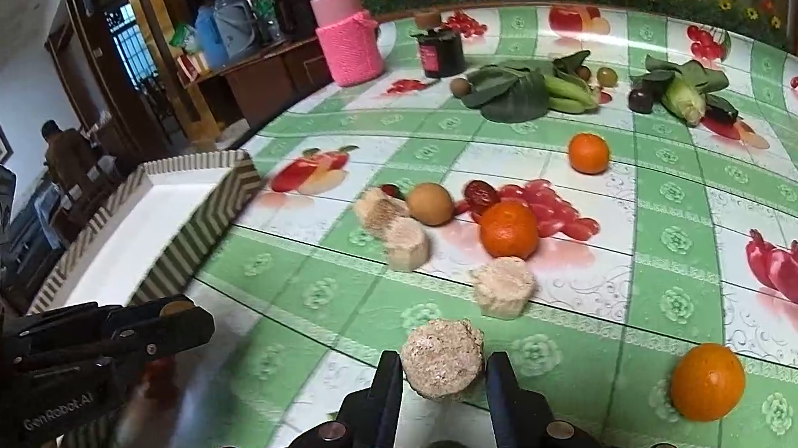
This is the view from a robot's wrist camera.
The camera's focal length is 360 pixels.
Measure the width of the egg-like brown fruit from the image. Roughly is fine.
3cm
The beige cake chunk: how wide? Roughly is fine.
3cm
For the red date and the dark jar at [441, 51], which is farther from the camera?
the dark jar
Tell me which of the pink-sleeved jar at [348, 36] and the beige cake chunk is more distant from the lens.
the pink-sleeved jar
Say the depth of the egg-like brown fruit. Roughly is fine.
21cm
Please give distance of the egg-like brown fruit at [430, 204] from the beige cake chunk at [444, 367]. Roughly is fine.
12cm
